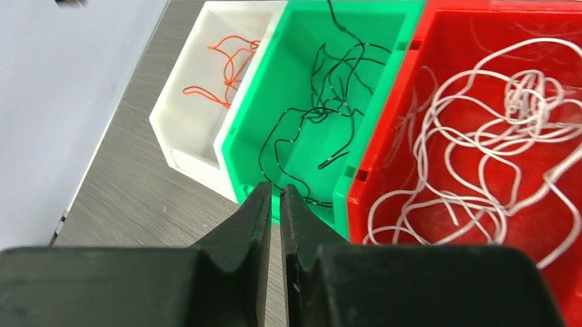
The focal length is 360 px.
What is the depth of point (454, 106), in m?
0.25
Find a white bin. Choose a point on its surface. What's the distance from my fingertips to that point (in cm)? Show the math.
Where the fingertips would meet: pixel (273, 192), depth: about 14.9 cm
White bin: pixel (189, 119), depth: about 39.5 cm
Ahead = object depth - fingertip depth = 39.5 - 14.9 = 24.6 cm
Right of the fingertips: about -9.8 cm
Down from the fingertips: about -5.0 cm
Total distance = sqrt(ahead^2 + right^2 + down^2) = sqrt(24.6^2 + (-9.8)^2 + (-5.0)^2) = 26.9 cm
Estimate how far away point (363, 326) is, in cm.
3.0
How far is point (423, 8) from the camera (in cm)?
22.9
